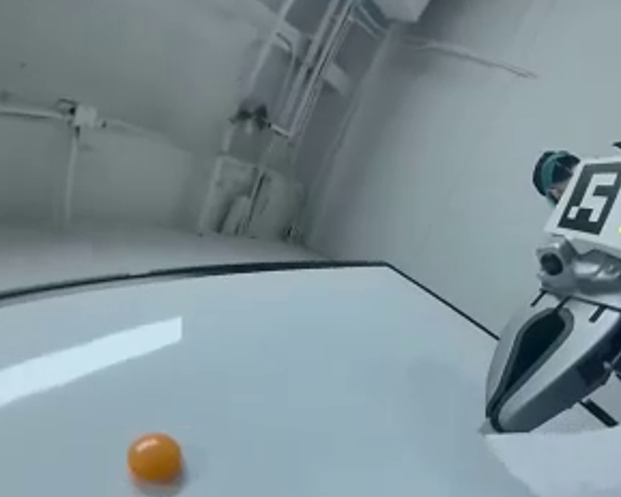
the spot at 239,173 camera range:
2.02 m
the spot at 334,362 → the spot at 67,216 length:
1.47 m
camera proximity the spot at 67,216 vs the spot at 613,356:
the spot at 613,356
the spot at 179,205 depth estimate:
1.87 m
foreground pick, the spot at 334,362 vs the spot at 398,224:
the spot at 334,362
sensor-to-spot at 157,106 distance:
1.62 m
